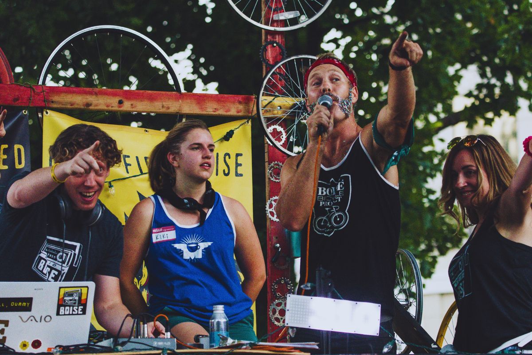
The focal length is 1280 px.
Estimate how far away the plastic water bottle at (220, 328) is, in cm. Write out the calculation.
Edges: (218, 304), (218, 346)
Actual size: about 20.1 cm
Size in the image = 346 - 304 = 42 px
Depth = focal length * actual size / size in the image = 1280 * 20.1 / 42 = 612.6 cm
